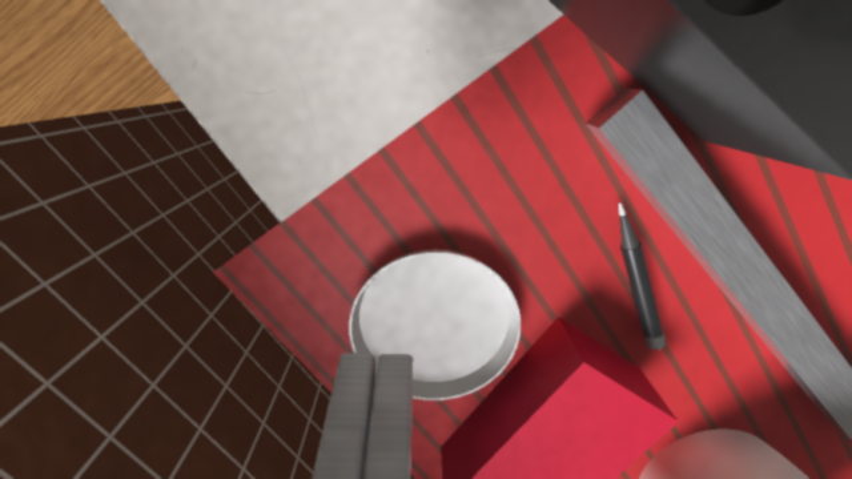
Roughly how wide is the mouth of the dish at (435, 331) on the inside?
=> 86 millimeters
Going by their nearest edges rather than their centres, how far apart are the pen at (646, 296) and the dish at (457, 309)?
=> 59 millimeters
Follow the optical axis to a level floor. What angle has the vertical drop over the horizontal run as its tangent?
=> 69°
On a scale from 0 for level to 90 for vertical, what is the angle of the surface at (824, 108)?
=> 0°
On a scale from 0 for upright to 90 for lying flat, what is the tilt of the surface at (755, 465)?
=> 6°
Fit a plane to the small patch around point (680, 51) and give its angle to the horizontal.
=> 90°
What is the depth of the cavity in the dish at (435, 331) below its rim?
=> 10 millimeters
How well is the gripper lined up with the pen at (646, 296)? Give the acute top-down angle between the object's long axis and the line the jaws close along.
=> 67°
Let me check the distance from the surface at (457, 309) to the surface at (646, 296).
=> 97 millimeters
